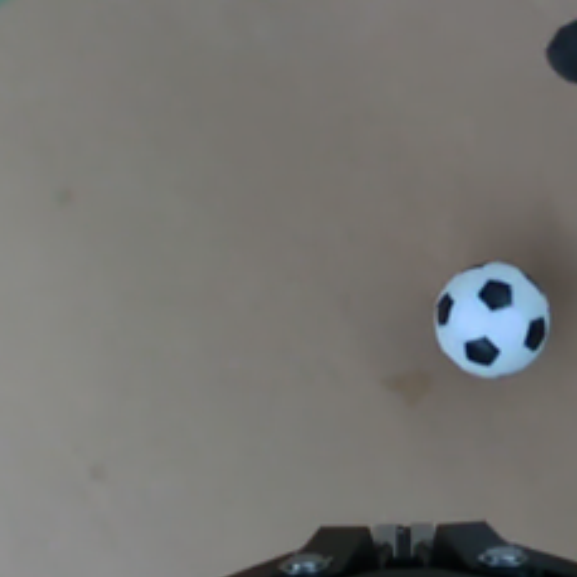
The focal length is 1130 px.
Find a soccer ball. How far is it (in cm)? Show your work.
Position in the image: (490, 303)
Edges: (492, 263), (492, 376)
Size in pixels = 376 - 263 = 113 px
Actual size ≈ 3.4 cm
Depth = focal length × actual size / size in pixels = 1130 × 3.4 / 113 = 34.0 cm
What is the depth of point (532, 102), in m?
0.371
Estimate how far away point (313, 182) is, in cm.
37.9
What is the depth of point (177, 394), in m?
0.385
